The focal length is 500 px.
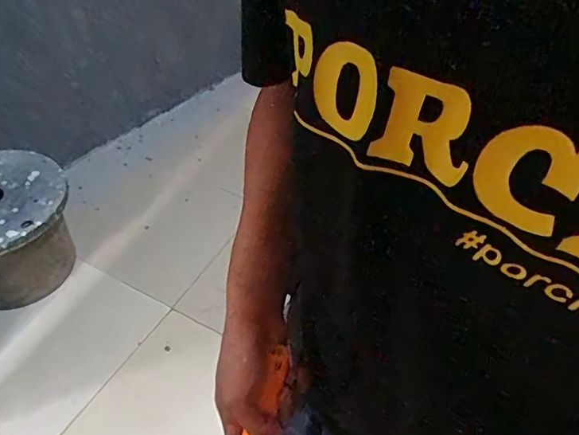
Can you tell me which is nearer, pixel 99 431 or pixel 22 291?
pixel 99 431

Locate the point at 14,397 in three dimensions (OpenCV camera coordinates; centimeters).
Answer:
(-84.0, 55.1, 146.5)

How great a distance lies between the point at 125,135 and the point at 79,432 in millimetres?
1400

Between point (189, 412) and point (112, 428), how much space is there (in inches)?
8.81

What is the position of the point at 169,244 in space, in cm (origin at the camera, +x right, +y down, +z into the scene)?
(-50.9, 11.3, 208.0)

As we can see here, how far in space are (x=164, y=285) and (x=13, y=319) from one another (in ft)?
1.925

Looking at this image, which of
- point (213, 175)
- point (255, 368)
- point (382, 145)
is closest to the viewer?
point (382, 145)

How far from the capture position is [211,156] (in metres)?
2.332

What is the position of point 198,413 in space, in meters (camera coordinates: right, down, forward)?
(-0.274, 0.589, 1.479)

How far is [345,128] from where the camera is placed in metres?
0.274

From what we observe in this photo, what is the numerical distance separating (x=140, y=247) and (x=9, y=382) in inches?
26.87

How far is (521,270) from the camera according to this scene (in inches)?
9.82

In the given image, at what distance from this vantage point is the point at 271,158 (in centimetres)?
48.8

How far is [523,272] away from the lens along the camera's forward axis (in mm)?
249

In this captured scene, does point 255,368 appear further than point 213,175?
No

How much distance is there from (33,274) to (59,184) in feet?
1.121

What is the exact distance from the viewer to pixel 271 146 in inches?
19.24

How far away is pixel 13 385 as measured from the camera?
1492 mm

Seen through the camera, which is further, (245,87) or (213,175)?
(245,87)

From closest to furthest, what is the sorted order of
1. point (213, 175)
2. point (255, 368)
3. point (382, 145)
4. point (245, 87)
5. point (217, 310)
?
point (382, 145) → point (255, 368) → point (217, 310) → point (213, 175) → point (245, 87)

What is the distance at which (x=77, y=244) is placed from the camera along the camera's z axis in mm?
1847

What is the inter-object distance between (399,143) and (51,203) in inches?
59.82

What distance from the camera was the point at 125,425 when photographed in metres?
1.399
